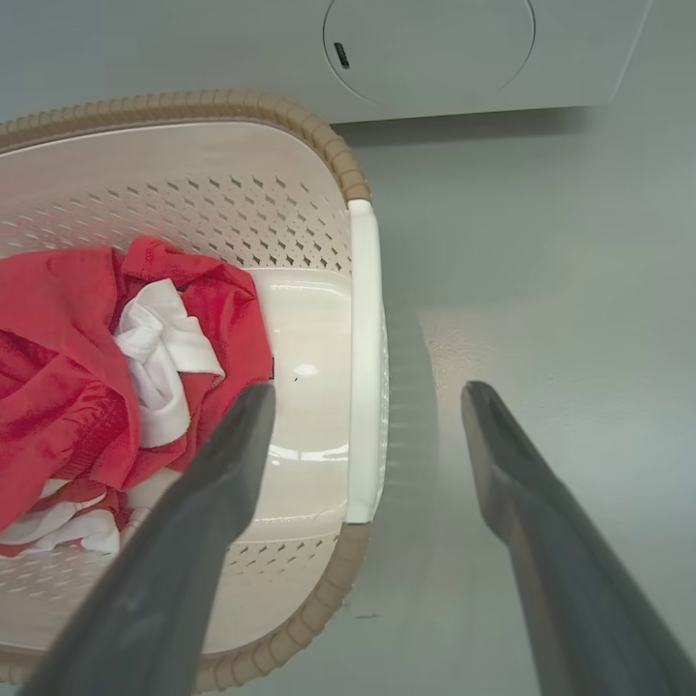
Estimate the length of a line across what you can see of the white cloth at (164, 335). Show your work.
True size ≈ 8.6 cm
Edges: (152, 283), (187, 430)
Size in pixels = √((187 - 152)² + (430 - 283)²) = 151 px
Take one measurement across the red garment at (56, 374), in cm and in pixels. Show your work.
True size ≈ 13.6 cm
Edges: (14, 256), (99, 494)
Size in pixels = √((99 - 14)² + (494 - 256)²) = 253 px
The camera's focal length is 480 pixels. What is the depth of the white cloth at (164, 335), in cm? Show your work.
Depth = focal length × true size / size in pixels = 480 × 8.6 / 151 = 27.3 cm
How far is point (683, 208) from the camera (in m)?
0.29
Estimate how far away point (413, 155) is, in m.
0.34
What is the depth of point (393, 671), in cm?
27.5
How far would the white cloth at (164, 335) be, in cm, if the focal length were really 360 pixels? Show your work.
Depth = focal length × true size / size in pixels = 360 × 8.6 / 151 = 20.5 cm
